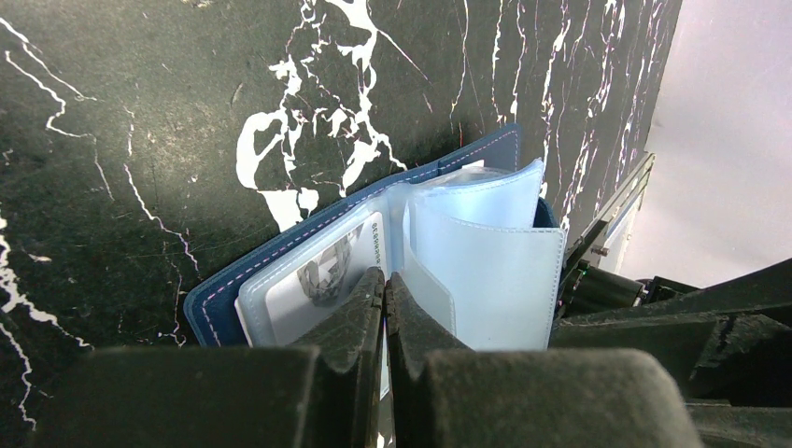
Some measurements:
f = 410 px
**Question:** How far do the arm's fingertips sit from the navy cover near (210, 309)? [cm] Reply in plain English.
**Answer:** Something like 6.4 centimeters.

